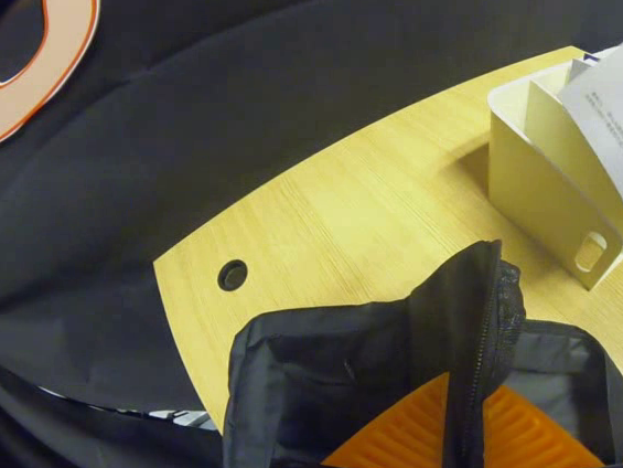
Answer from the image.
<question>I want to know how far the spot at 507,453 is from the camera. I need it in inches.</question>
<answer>2.7</answer>
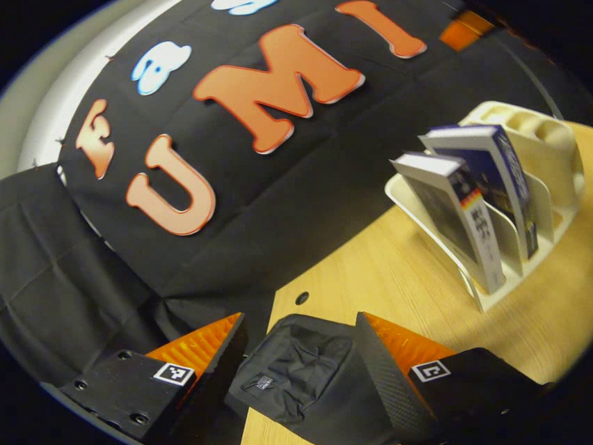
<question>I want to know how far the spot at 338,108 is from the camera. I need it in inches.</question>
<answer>21.0</answer>
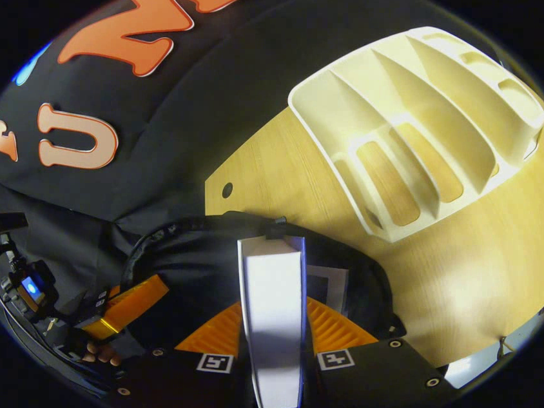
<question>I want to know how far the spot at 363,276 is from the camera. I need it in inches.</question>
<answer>9.8</answer>
